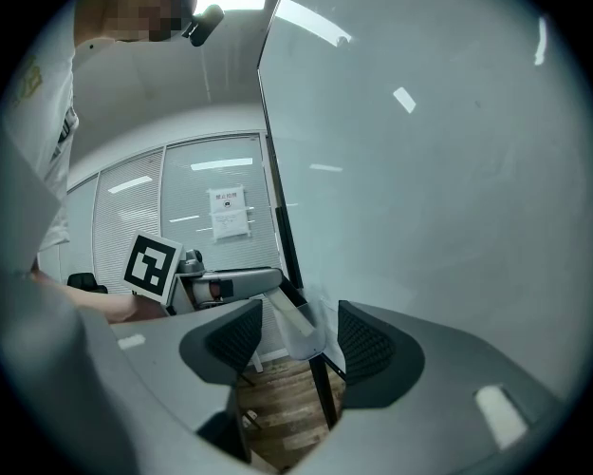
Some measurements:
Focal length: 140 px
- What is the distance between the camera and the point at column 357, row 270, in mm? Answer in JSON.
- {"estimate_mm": 135}
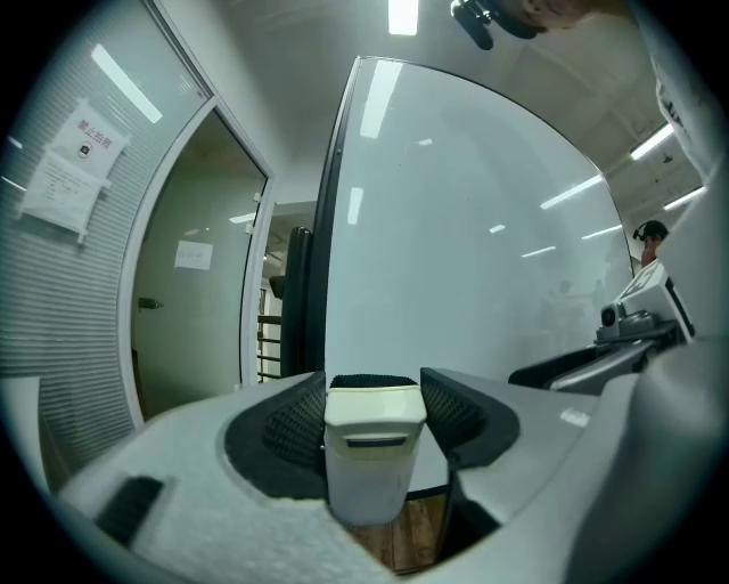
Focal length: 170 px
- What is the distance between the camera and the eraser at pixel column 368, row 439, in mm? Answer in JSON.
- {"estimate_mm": 59}
